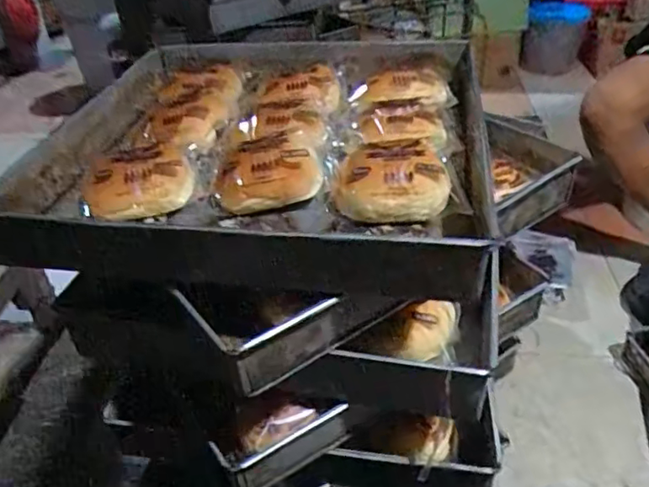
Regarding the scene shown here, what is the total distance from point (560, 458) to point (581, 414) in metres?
0.129

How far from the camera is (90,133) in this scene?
2.183ft

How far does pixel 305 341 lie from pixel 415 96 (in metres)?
0.333

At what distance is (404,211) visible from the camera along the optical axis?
0.490 m

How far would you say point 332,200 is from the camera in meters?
0.509

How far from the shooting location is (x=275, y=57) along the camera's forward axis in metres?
0.758

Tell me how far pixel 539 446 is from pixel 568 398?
0.500 ft

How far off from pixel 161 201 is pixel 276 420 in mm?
232

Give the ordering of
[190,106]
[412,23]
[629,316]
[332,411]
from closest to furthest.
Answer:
[332,411] → [190,106] → [629,316] → [412,23]

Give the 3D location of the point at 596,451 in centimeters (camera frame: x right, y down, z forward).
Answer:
(49.9, 38.2, 106.0)

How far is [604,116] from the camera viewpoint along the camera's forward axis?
4.217ft

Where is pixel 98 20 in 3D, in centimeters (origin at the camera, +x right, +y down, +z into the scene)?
(-106.1, -104.3, 259.8)

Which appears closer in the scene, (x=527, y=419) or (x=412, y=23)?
(x=527, y=419)

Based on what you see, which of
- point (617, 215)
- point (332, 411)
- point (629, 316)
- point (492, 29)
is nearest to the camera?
point (332, 411)

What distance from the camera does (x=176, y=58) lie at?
2.449ft

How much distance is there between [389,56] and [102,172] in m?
0.378

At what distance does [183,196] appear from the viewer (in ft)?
1.721

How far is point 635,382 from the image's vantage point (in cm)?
117.3

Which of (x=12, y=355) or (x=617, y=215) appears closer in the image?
(x=12, y=355)

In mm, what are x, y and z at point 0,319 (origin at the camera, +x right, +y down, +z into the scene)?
(-836, 196, 1421)

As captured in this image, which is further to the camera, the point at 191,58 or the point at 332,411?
the point at 191,58

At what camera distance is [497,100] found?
109.72 inches

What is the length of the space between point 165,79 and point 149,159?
25.7cm
